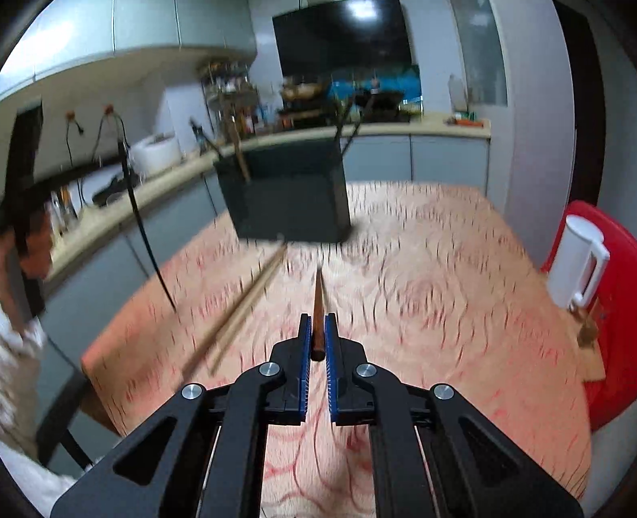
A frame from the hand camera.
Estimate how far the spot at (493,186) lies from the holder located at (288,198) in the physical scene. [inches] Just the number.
38.8
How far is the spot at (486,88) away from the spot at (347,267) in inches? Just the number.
46.3
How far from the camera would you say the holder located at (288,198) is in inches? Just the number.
14.5
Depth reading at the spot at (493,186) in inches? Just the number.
34.0
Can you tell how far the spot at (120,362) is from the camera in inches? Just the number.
9.4
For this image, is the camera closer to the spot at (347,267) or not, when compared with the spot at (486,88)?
yes
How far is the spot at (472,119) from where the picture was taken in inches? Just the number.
35.3
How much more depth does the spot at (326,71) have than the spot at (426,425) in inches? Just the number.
50.2
